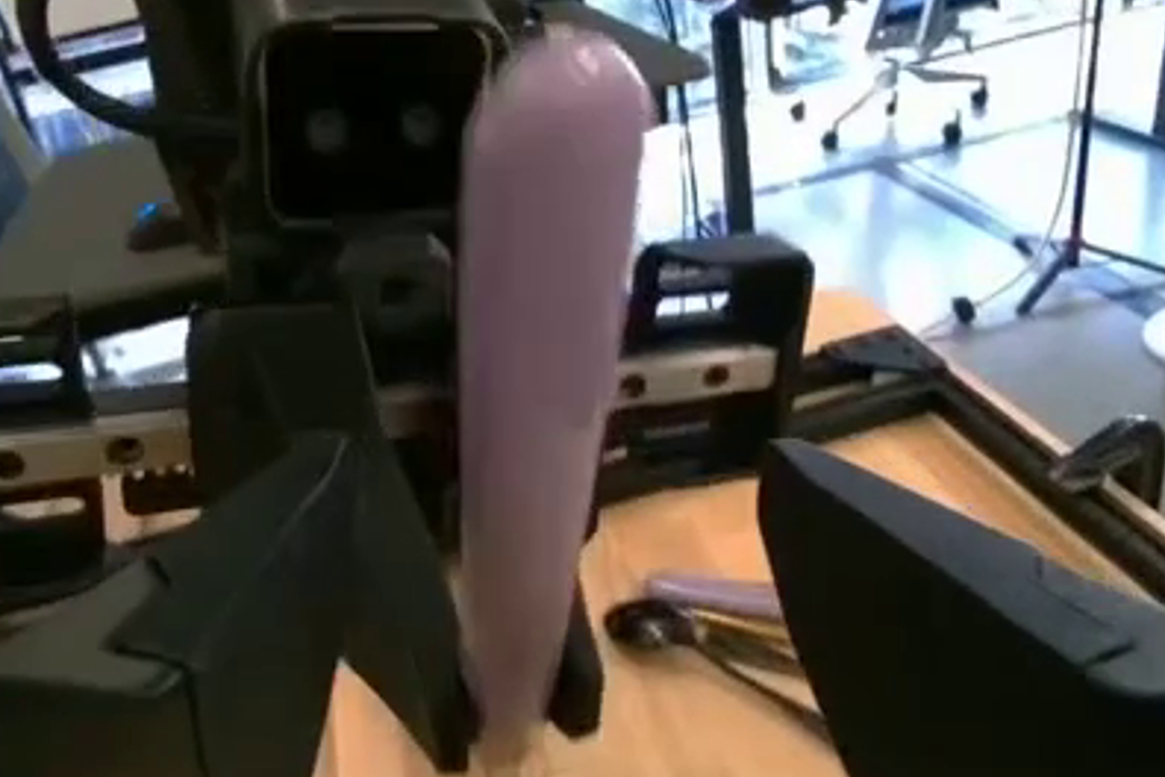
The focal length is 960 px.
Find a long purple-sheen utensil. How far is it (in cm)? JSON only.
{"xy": [563, 119], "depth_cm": 7.6}
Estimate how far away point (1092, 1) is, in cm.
215.7
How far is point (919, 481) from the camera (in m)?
0.56
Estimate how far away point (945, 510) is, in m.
0.09
